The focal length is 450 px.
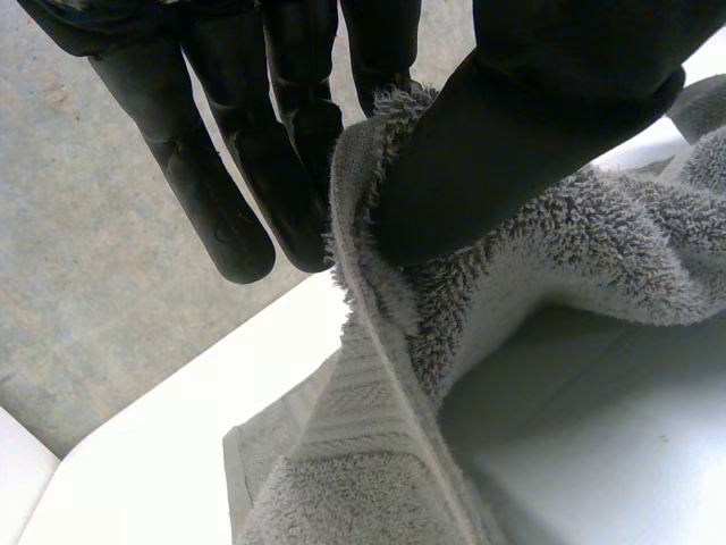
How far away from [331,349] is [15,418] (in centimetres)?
50.4

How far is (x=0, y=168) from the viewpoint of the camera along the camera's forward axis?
58.3 centimetres

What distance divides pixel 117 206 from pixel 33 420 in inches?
13.23

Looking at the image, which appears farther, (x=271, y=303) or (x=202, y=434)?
(x=271, y=303)

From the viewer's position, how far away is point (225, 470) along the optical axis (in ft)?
1.285

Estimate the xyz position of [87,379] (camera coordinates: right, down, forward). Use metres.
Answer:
(-0.415, 0.156, 0.663)

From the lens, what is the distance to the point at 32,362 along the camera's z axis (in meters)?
0.635

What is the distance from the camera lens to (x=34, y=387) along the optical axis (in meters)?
0.641

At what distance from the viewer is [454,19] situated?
2.524ft

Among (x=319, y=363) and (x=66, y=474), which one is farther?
(x=66, y=474)

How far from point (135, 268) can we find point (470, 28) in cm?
69.1

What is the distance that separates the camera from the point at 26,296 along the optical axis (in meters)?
0.619

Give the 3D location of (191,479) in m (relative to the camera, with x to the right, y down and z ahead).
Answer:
(-0.160, 0.189, 0.410)

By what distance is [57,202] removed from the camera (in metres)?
0.612

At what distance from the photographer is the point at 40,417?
0.646 metres

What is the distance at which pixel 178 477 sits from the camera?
426 mm

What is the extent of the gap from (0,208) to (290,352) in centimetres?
44.3

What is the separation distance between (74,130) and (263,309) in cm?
36.9

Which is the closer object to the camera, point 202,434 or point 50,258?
point 202,434

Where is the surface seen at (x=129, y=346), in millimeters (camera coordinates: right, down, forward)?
(-358, 108, 676)

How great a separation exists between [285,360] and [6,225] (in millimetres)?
432
